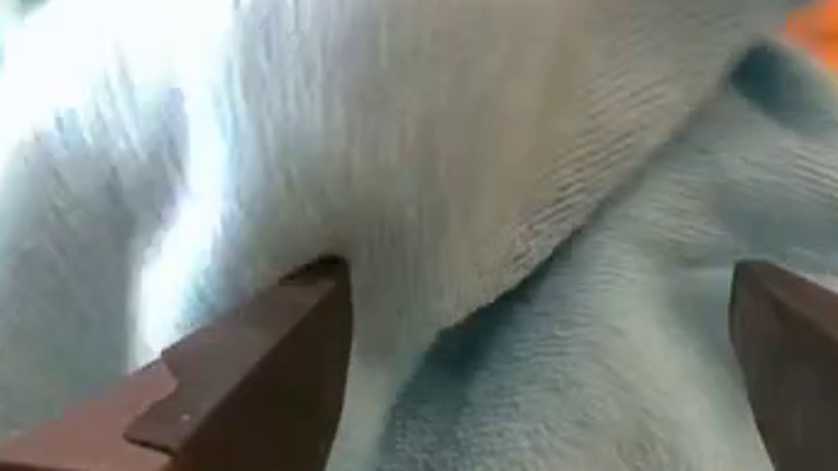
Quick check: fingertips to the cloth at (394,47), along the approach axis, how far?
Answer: 0.6 centimeters
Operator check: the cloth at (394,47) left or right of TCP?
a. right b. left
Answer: b
